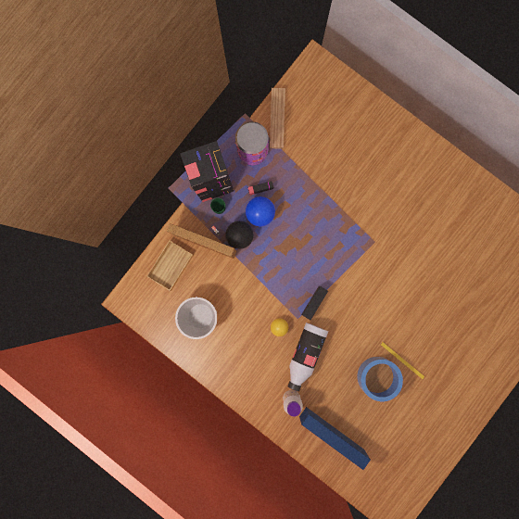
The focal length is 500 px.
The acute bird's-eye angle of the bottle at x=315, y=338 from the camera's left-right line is 69°.
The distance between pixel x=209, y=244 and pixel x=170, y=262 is 14.3 centimetres.
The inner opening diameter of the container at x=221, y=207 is 3.3 centimetres.
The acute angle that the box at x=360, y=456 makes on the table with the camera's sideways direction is 36°.
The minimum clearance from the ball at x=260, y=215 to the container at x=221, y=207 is 4.9 centimetres.
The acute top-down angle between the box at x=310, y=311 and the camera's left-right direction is 58°.
